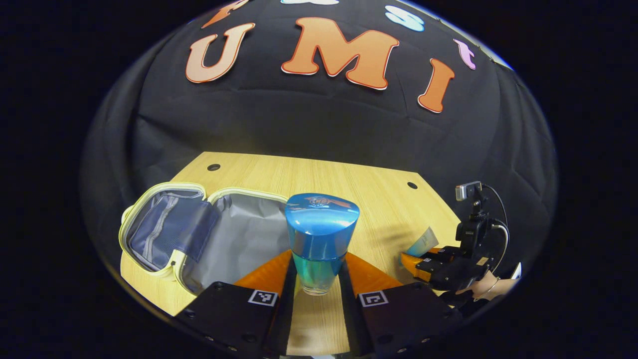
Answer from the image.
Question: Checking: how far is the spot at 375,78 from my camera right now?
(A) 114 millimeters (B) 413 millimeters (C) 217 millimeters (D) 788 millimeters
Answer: (B) 413 millimeters

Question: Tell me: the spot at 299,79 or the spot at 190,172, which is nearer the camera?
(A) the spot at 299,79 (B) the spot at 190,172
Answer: (A) the spot at 299,79

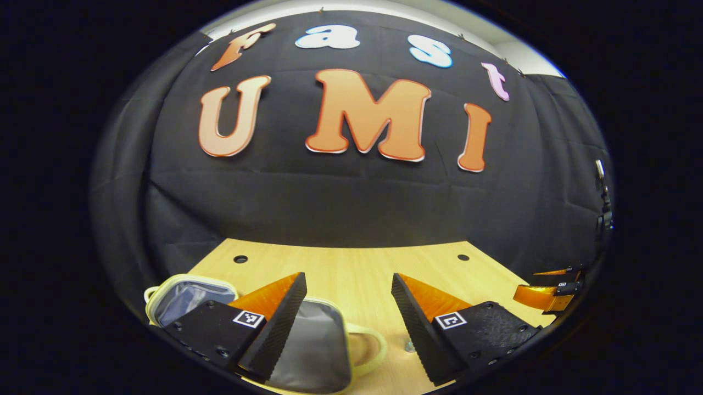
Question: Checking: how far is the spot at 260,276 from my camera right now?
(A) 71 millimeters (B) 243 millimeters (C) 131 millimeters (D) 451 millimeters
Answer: (D) 451 millimeters

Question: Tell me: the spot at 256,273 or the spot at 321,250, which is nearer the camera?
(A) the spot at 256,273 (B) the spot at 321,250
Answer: (A) the spot at 256,273

